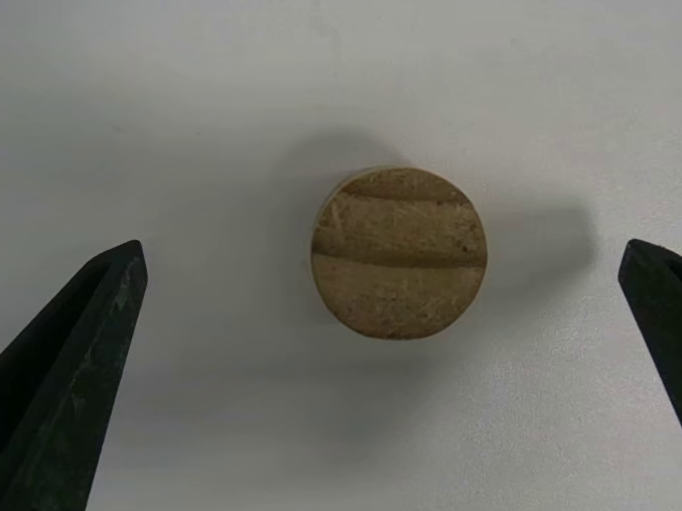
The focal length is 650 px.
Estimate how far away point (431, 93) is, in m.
0.14
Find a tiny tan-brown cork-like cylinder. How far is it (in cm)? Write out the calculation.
Location: (398, 238)
Endpoints: (312, 253), (486, 253)
Size in pixels = 486 - 312 = 174 px
Actual size ≈ 3.2 cm
Depth = focal length · actual size / size in pixels = 650 · 3.2 / 174 = 12.0 cm
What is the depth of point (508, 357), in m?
0.15
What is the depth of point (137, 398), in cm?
14.8
